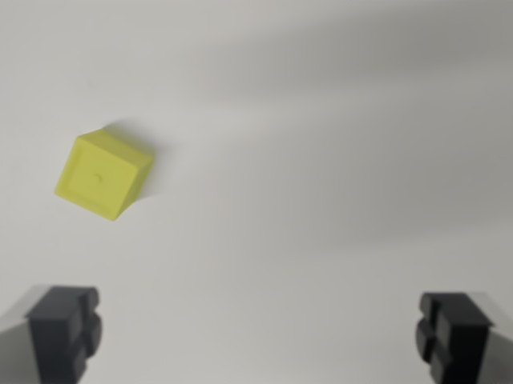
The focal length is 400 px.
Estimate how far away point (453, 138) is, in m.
0.39
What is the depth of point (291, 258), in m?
0.42
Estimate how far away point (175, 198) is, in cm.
39.8
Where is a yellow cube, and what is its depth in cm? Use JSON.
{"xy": [106, 171], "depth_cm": 33.7}
